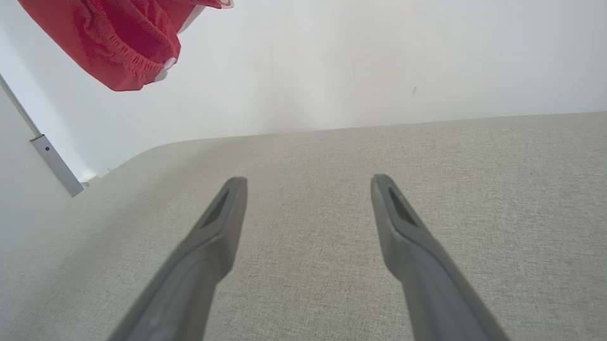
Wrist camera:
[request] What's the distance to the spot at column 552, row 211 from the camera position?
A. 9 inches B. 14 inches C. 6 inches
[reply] A. 9 inches
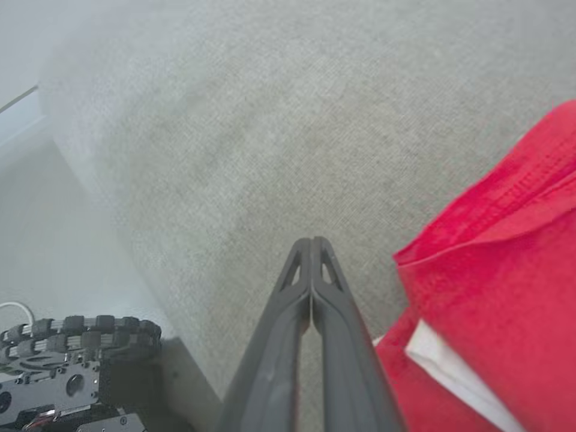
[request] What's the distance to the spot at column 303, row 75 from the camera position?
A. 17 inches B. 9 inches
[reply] B. 9 inches
